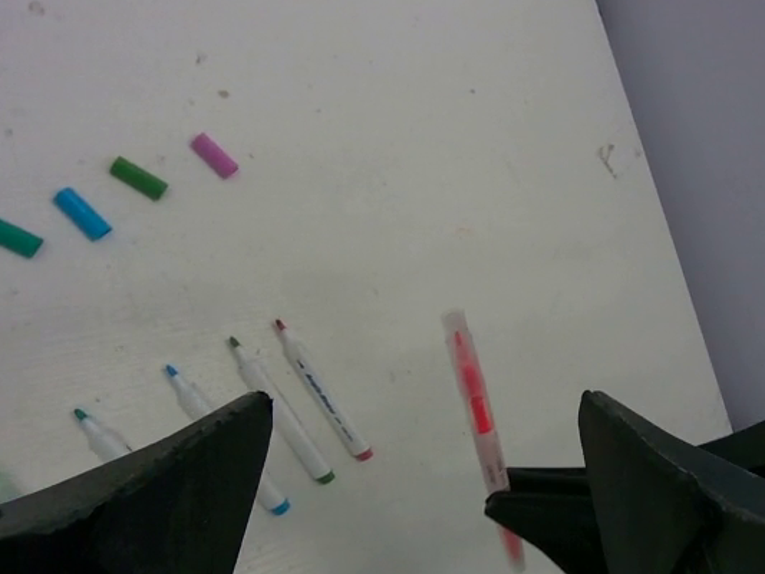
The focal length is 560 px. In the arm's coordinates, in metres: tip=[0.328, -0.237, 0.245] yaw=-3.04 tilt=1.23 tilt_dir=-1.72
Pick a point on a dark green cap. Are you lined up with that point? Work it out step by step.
Dark green cap: at (124, 170)
Spot straight below the gripper: (209, 448)
Gap right in the picture ~ -0.071 m
Gap up in the picture ~ 0.157 m
Picture right, in the arm's axes = (cos(yaw), sin(yaw)) = (cos(-3.04), sin(-3.04)) = (-0.995, -0.101)
Picture up, in the arm's axes = (-sin(yaw), cos(yaw)) = (0.101, -0.995)
Move = gap right * picture right + gap up * picture up = -0.071 * (-0.995, -0.101) + 0.157 * (0.101, -0.995) = (0.087, -0.149) m
Goal = tip + move = (0.328, -0.237) + (0.087, -0.149) = (0.415, -0.386) m
Length of the move = sqrt(0.087**2 + (-0.149)**2) = 0.173 m
Lined up (within 0.02 m)? 0.173 >= 0.02, so no
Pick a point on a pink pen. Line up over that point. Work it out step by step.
Pink pen: at (464, 359)
Spot straight below the gripper: (209, 448)
Gap right in the picture ~ 0.190 m
Gap up in the picture ~ 0.080 m
Picture right, in the arm's axes = (cos(yaw), sin(yaw)) = (cos(-3.04), sin(-3.04)) = (-0.995, -0.101)
Picture up, in the arm's axes = (-sin(yaw), cos(yaw)) = (0.101, -0.995)
Move = gap right * picture right + gap up * picture up = 0.190 * (-0.995, -0.101) + 0.080 * (0.101, -0.995) = (-0.181, -0.099) m
Goal = tip + move = (0.328, -0.237) + (-0.181, -0.099) = (0.147, -0.336) m
Length of the move = sqrt((-0.181)**2 + (-0.099)**2) = 0.206 m
Lined up before moving (within 0.02 m)? 0.206 >= 0.02, so no
